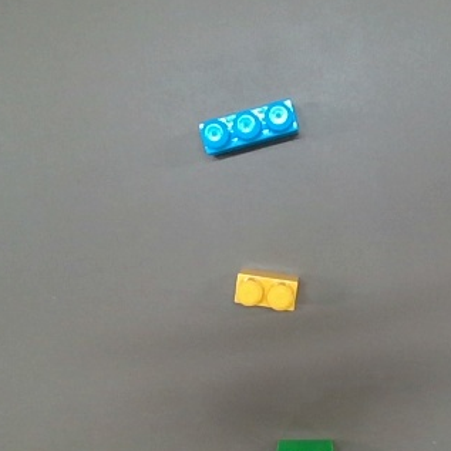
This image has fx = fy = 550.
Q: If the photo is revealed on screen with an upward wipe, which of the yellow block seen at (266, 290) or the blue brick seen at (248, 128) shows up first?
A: the yellow block
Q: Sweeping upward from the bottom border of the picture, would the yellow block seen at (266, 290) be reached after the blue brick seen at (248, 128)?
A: no
